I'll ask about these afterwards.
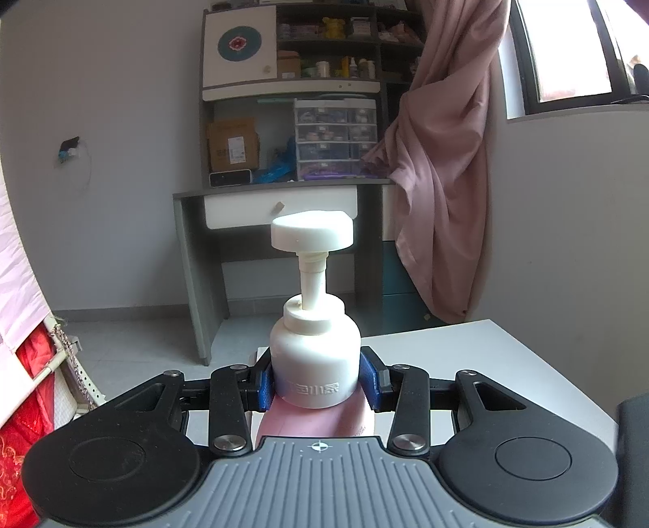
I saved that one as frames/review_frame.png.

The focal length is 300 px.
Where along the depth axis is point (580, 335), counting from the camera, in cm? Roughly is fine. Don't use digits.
sixty-four centimetres
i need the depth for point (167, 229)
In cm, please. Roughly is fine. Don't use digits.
one hundred sixty centimetres
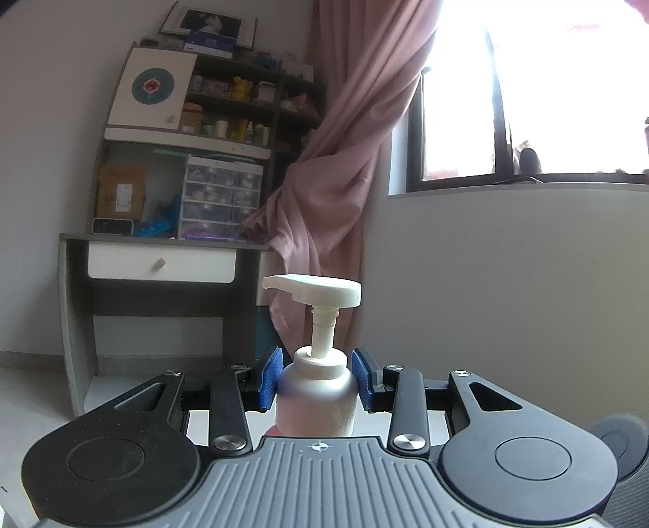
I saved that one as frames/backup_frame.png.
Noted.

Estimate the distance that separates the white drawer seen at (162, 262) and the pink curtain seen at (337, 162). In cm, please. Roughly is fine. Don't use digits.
eighty centimetres
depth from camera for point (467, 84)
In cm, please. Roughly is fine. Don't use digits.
ninety-five centimetres
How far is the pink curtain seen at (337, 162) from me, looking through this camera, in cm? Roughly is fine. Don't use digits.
one hundred twenty-two centimetres
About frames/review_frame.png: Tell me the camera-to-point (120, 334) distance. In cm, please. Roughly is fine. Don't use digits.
one hundred fifty-four centimetres
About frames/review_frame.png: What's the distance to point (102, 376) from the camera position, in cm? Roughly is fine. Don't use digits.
one hundred thirteen centimetres
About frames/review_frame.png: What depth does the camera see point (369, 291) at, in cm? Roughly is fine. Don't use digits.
one hundred forty-eight centimetres
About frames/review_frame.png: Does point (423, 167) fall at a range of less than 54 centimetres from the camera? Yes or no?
no
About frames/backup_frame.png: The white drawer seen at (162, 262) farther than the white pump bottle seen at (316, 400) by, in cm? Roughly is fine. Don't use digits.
eighty-seven centimetres
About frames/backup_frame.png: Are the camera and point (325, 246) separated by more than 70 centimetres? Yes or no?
yes
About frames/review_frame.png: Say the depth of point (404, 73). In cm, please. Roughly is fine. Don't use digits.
one hundred thirty-one centimetres
